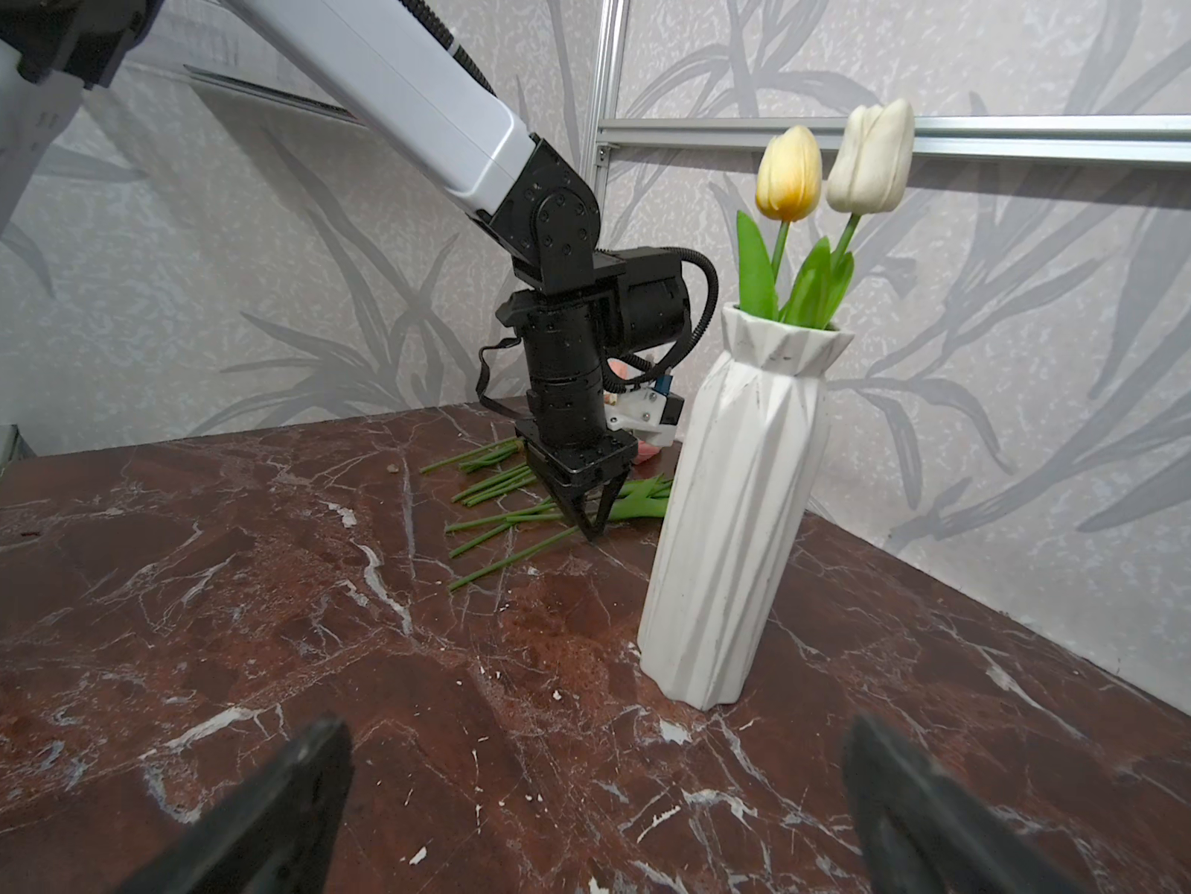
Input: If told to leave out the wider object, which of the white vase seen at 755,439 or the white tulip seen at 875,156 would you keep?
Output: the white tulip
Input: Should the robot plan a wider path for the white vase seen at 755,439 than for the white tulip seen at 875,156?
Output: yes
